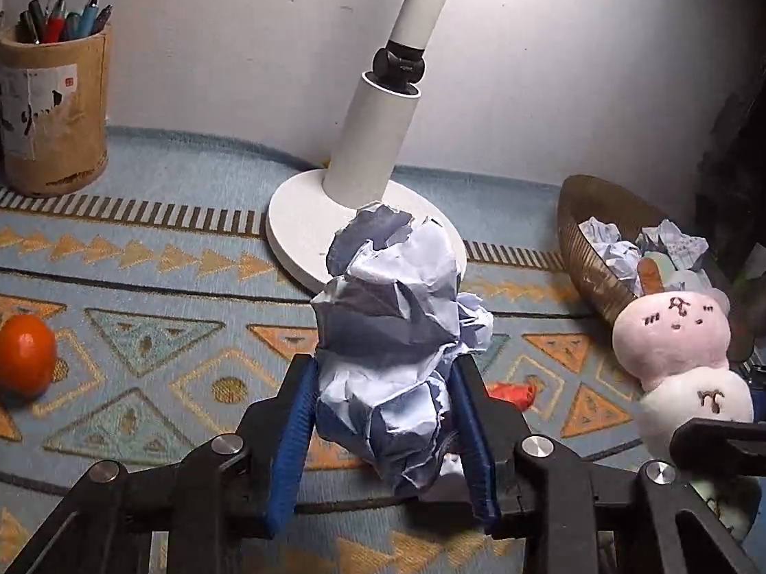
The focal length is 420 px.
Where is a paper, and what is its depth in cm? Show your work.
Position in the image: (393, 320)
Edges: (351, 451), (436, 223)
Span in the image = sqrt((436 - 351)^2 + (451 - 223)^2) = 243 px
True span ≈ 6.7 cm
Distance from the camera = focal length * true span / span in the image = 420 * 6.7 / 243 = 11.6 cm
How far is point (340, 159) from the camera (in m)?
0.315
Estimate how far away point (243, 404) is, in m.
0.200
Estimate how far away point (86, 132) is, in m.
0.247
